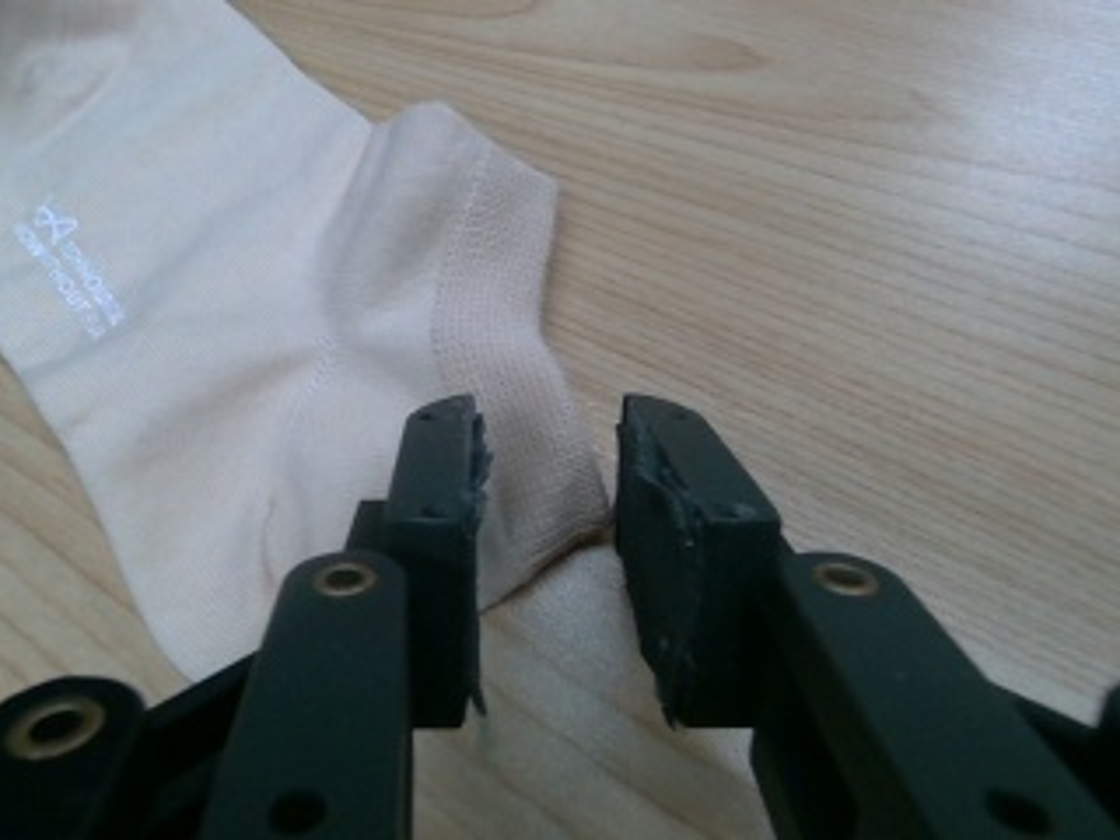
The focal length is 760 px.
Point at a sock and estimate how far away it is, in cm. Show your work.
Location: (239, 264)
Opposite edges: (49, 423), (488, 142)
Size in the image = sqrt((488 - 49)**2 + (423 - 142)**2) = 521 px
Real size ~ 9.1 cm
Depth = focal length * real size / size in the image = 760 * 9.1 / 521 = 13.3 cm
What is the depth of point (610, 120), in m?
0.149
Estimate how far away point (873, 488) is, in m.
0.110
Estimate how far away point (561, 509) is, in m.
0.094
